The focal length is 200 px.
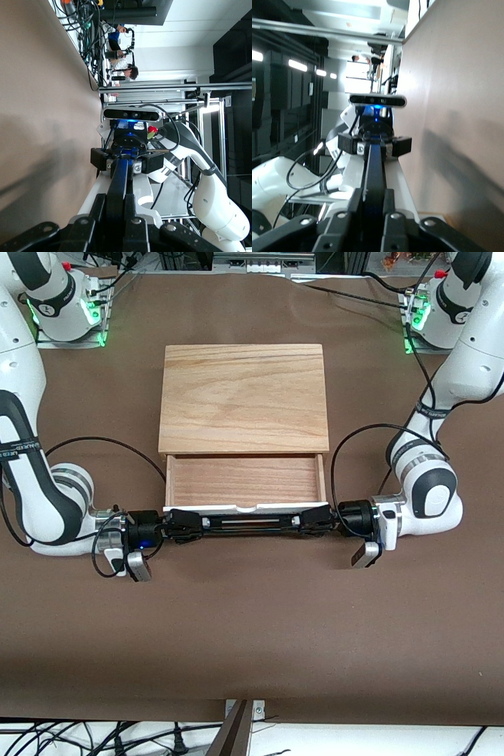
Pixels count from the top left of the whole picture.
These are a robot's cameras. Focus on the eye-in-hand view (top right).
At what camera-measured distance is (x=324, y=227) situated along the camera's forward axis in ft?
0.379

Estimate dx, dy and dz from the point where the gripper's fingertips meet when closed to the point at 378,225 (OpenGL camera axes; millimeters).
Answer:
(4, -1, 39)

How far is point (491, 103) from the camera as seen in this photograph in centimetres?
29.3

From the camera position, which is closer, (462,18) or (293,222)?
(293,222)

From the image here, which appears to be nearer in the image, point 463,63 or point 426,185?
point 463,63

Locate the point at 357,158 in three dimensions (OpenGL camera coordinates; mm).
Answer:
(-28, -45, -278)

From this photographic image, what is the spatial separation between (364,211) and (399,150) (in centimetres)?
17.2

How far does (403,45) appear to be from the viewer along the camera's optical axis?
129.1cm

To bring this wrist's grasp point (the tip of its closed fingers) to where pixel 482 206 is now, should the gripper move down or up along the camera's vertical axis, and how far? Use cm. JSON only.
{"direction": "down", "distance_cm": 6.1}

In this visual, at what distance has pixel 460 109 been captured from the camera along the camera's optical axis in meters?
0.401

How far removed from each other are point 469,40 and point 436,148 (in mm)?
268

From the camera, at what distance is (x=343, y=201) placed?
0.151 metres

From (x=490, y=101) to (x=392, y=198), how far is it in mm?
238

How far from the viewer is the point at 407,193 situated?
0.184 metres

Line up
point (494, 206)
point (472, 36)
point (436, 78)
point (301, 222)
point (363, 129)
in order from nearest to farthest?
point (301, 222) < point (494, 206) < point (363, 129) < point (472, 36) < point (436, 78)

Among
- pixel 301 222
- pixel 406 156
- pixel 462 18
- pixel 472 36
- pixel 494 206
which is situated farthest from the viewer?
pixel 406 156

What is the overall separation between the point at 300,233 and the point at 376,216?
0.150ft

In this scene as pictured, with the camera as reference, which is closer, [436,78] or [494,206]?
[494,206]

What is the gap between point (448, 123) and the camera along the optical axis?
458mm

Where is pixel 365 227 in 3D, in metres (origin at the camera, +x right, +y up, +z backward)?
(-0.008, -0.062, -0.125)

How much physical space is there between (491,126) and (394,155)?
14.8 cm

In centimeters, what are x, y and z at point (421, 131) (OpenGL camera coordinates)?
(14.8, -2.1, -68.5)

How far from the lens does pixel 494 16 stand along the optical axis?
0.994 ft

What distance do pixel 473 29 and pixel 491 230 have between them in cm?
33.9

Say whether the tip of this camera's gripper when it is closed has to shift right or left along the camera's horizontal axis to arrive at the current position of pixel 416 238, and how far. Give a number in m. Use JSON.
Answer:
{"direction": "right", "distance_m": 0.024}

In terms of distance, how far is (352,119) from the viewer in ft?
1.322

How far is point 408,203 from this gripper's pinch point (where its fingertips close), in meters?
0.029
